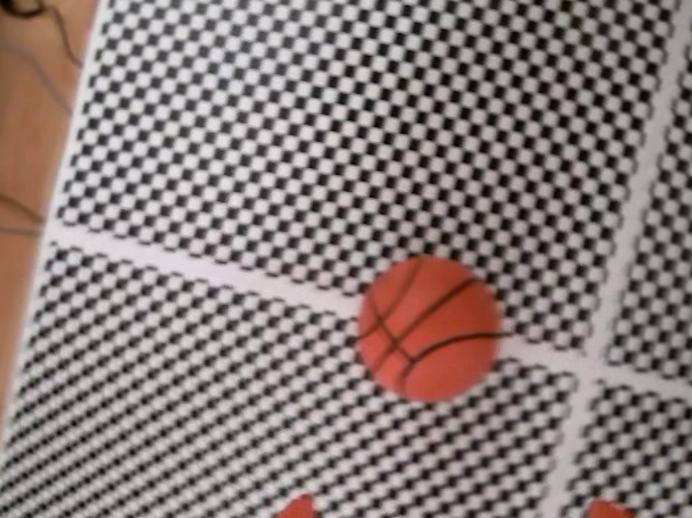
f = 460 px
> At what distance from the camera does the surface at x=267, y=163 appear in cm? A rough figure will do. Answer in JSON.
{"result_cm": 23}
> Tell me the distance from the viewpoint to the surface at x=256, y=306. (Unit: cm) A rough figure will do. Answer in JSON.
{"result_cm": 24}
> What distance separates the surface at x=465, y=247 from the camera in cm? A rough figure will do. Answer in JSON.
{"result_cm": 23}
> Find the distance between the surface at x=605, y=178 and the surface at x=184, y=202. (Unit: cm) A rough figure will do. Answer in JSON.
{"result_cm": 21}
> How much distance separates the camera from the surface at x=605, y=178 in cm? A rough figure will do. Answer in JSON.
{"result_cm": 22}
